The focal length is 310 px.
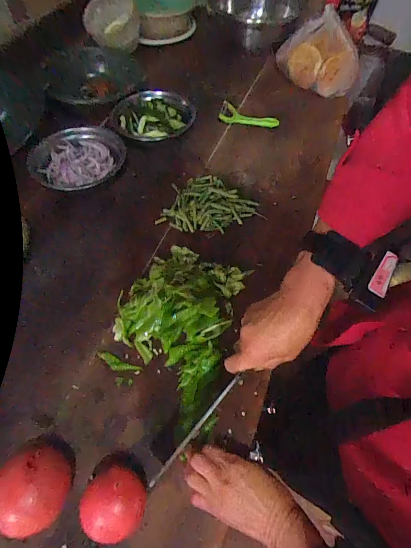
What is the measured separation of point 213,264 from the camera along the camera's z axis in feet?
1.80

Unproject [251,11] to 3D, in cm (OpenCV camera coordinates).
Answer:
(15.5, -87.6, 104.2)

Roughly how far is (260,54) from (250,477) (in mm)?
1140

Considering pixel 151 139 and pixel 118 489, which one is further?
pixel 151 139

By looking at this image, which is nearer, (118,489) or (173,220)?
(118,489)

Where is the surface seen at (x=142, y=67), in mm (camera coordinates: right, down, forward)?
(-218, -715, 1079)

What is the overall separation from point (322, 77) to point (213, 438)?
35.05 inches

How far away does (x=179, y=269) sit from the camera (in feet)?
1.74

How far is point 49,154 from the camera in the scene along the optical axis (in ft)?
2.11

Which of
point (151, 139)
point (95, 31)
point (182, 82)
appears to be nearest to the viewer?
point (151, 139)

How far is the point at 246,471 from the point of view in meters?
0.35

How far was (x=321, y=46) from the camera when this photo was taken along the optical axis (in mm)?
837

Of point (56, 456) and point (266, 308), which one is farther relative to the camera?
point (56, 456)

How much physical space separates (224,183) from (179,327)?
0.33 metres

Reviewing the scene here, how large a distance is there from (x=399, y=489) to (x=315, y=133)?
92.2 cm

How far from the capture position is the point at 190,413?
42.5 centimetres

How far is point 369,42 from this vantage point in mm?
1050

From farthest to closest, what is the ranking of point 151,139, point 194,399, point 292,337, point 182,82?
point 182,82, point 151,139, point 194,399, point 292,337

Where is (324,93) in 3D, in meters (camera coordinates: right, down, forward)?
(0.328, -0.494, 0.856)

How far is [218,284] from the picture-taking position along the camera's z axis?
527 millimetres

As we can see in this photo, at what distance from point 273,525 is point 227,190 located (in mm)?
537

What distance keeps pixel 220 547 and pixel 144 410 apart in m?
0.18

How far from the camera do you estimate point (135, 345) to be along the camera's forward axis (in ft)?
1.55
